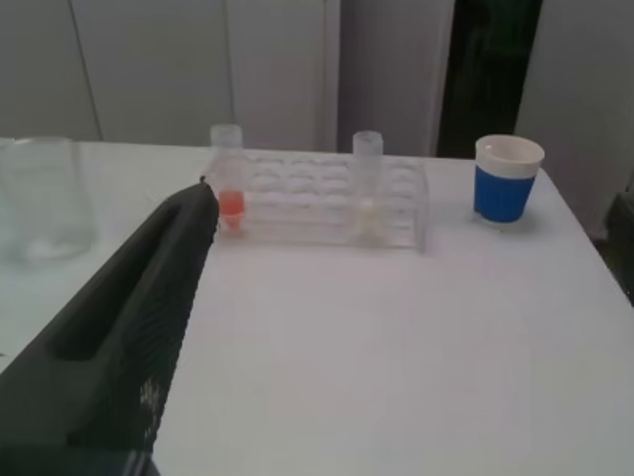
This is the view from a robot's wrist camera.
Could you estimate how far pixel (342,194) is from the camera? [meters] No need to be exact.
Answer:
The camera is 0.57 meters from pixel (342,194).
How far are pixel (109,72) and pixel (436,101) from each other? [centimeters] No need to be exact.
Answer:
About 91 centimeters apart.
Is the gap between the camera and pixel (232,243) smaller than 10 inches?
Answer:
Nope.
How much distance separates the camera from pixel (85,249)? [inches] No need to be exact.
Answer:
22 inches, roughly.
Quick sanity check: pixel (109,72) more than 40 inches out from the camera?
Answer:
Yep.
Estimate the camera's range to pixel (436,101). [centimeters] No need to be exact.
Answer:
That's 128 centimeters.
